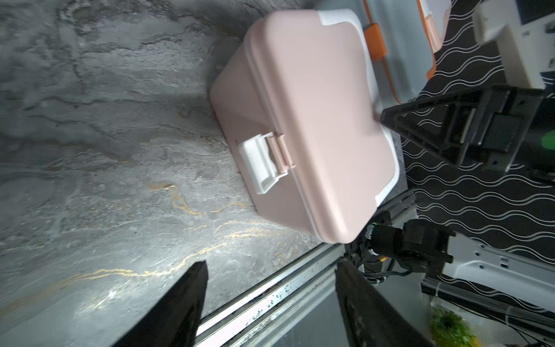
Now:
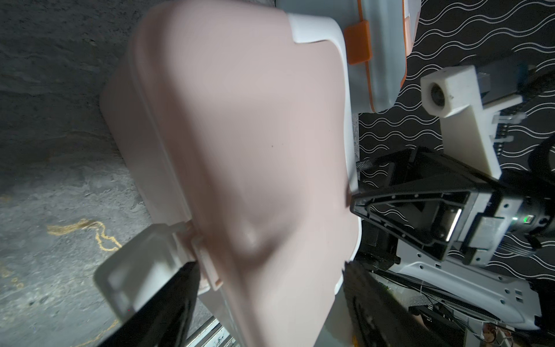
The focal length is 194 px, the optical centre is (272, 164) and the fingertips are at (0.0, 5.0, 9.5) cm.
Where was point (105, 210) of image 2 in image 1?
[178, 178]
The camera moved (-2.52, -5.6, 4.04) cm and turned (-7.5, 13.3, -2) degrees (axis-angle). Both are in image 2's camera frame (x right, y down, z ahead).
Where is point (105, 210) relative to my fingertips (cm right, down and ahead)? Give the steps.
Match in image 1: (178, 178)
Lens distortion: small
Corrected for the turn = (178, 178) rotated by (7.5, -13.3, 2) degrees = (114, 148)
Parallax in y = 148 - 210 = -62 px
Pixels from centre = 148 - 164 = -16 px
Depth = (focal length × move down - pixels from centre × move ahead) / parallax = (194 × (-5.6) - (-16) × 4.04) / (-62) = (-1086.4 - (-64.64)) / (-62) = -1021.76 / (-62) = 16.5 cm
Right of the camera ≈ -14.2 cm
Down from the camera ≈ 3.7 cm
Offset = (right, down, depth) - fingertips = (-14.2, 3.7, 16.5) - (0.0, 5.0, 9.5) = (-14.2, -1.3, 7.0) cm
Between the fingers? no
